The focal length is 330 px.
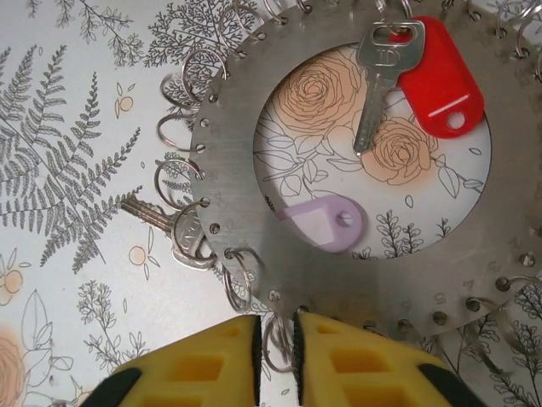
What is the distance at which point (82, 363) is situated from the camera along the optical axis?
0.142m

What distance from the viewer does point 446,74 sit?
0.119 m

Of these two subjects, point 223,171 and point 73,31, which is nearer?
point 223,171

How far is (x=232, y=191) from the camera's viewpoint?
0.137 metres

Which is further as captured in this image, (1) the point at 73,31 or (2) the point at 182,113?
(1) the point at 73,31

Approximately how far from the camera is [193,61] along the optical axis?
156 millimetres

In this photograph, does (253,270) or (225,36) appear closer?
(253,270)

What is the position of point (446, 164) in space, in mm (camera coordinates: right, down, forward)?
(65, -15, 122)

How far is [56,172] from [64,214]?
0.073 ft

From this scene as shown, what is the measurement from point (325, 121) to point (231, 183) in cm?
4.6

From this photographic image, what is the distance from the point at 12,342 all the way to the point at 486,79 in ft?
0.752

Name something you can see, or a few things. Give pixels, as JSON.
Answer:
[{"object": "split ring", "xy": [285, 366]}, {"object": "keyring", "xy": [233, 169]}]

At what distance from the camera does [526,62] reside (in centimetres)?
12.0

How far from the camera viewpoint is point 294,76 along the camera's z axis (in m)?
0.142

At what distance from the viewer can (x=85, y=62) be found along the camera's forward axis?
0.171 metres

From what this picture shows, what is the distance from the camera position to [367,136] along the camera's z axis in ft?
0.427

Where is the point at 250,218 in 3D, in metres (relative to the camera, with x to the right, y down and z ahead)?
(-0.008, 0.006, 0.133)

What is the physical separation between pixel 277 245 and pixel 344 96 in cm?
6.6
